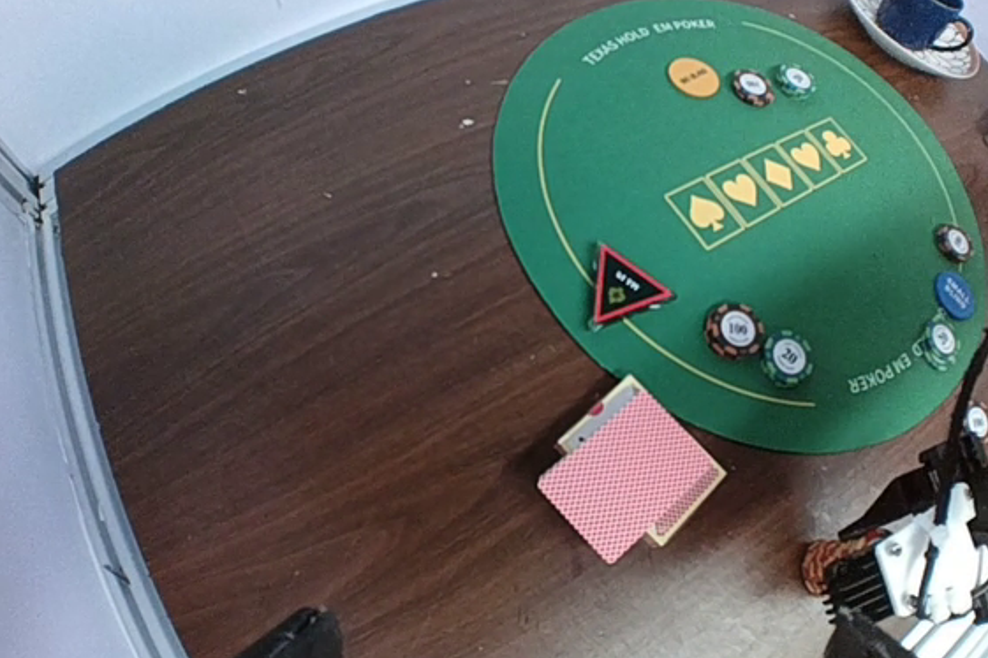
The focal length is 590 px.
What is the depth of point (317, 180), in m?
0.418
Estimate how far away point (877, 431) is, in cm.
41.1
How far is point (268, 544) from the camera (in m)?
0.326
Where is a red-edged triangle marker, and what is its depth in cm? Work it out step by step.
Location: (626, 289)
Endpoints: (597, 284), (669, 290)
Size in pixels = sqrt((669 - 597)^2 + (290 - 284)^2) = 72 px
True size ≈ 5.1 cm
Depth = focal length * true size / size in pixels = 590 * 5.1 / 72 = 41.8 cm
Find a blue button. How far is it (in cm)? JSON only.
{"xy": [951, 289], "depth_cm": 46.7}
